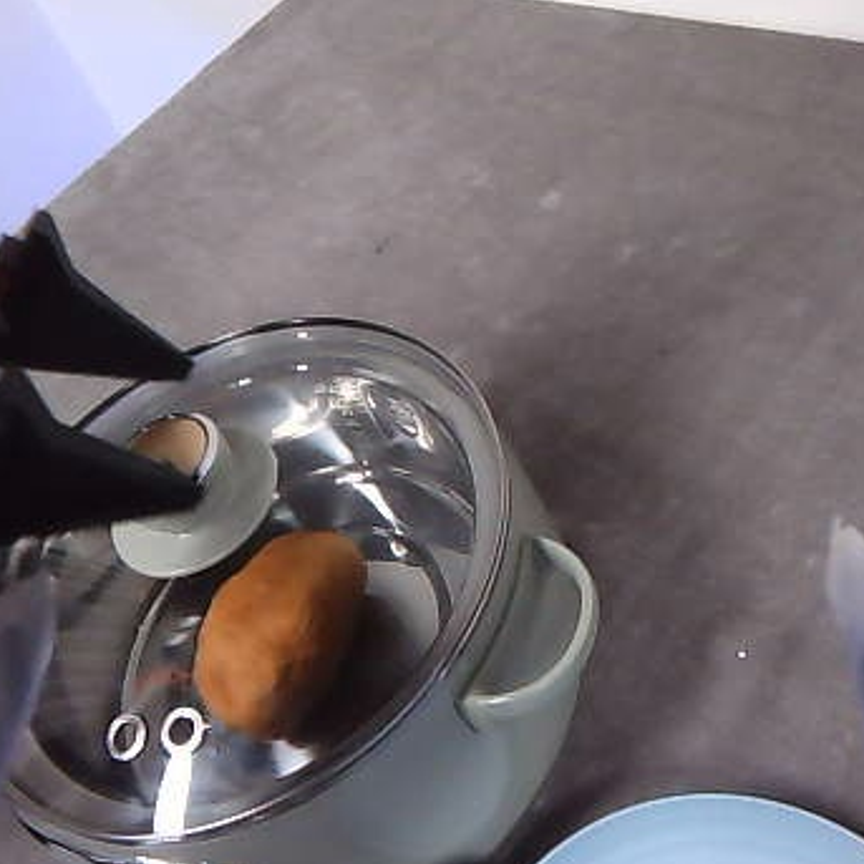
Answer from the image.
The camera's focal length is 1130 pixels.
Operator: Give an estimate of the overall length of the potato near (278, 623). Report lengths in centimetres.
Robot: 8.9 cm
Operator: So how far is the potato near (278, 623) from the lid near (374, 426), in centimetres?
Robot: 10.5 cm
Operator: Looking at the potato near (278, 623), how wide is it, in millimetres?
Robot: 61 mm
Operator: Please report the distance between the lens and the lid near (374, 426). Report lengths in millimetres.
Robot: 535 mm
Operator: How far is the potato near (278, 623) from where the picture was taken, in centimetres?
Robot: 47.4 cm
